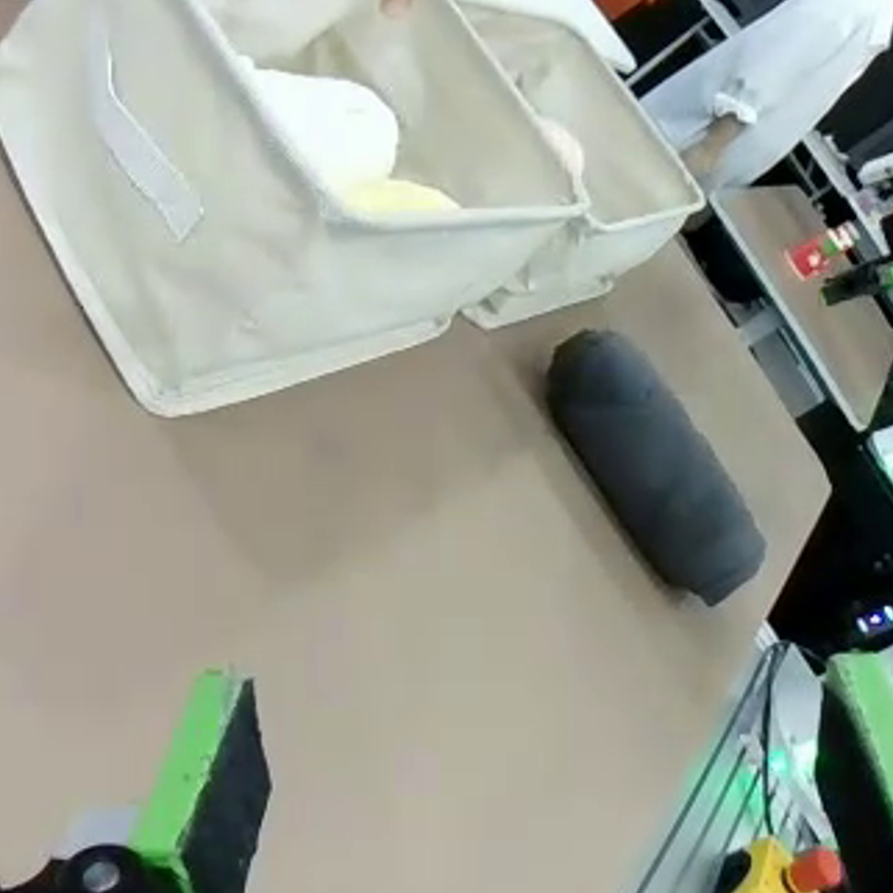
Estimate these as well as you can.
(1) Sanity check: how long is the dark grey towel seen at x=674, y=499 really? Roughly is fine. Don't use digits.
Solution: twenty-one centimetres
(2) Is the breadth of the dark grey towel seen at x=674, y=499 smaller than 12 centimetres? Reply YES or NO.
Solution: YES
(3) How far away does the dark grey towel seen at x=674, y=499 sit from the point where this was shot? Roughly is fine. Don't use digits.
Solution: sixty-eight centimetres
